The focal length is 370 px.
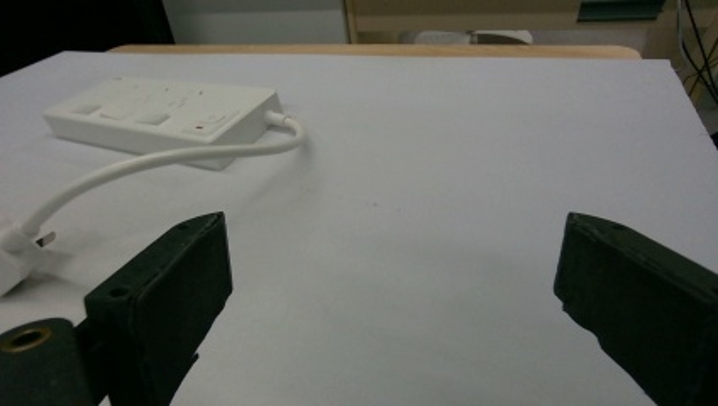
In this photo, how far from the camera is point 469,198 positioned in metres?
0.22

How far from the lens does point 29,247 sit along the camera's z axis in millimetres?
189

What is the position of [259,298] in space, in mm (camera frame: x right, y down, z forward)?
(-47, 46, 179)

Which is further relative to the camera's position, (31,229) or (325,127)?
(325,127)

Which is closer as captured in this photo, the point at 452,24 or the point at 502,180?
the point at 502,180

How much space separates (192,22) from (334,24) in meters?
0.73

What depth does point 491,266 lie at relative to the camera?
6.98 inches

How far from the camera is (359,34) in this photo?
150.5 centimetres

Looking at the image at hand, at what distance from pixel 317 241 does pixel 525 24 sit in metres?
1.37

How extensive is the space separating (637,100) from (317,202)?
253 mm

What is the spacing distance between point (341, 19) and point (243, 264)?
1472 mm

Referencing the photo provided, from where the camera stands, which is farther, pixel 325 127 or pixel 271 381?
pixel 325 127

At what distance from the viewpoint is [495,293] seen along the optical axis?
0.544ft

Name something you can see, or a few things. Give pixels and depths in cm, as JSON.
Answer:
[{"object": "strip", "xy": [160, 119], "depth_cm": 28.9}]

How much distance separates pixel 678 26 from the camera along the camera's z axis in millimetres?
1063

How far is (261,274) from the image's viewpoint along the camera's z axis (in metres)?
0.19

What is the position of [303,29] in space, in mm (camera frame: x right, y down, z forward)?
(-224, -731, 1533)

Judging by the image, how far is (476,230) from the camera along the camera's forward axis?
0.20 meters
